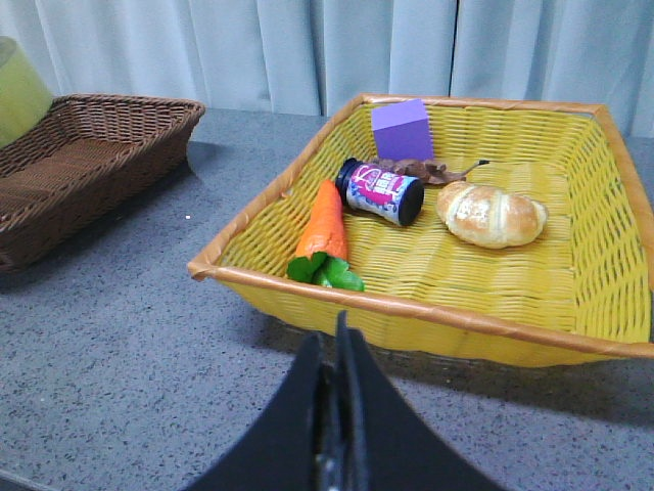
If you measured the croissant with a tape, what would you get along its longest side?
9.2 centimetres

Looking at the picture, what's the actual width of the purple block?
5.7 centimetres

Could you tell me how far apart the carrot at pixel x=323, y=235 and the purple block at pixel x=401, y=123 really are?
19.7 centimetres

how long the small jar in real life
8.9 centimetres

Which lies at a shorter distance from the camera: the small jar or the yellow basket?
The yellow basket

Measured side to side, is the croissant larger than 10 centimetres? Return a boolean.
False

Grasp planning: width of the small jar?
4.2 centimetres

